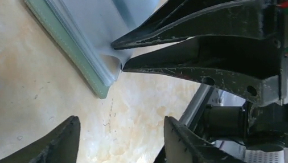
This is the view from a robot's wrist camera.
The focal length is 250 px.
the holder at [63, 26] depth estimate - 17.3 centimeters
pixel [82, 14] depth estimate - 18.5 centimeters
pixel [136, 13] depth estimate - 25.7 centimeters
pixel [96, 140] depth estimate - 21.1 centimeters
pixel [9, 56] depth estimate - 14.4 centimeters
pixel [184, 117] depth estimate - 39.6 centimeters
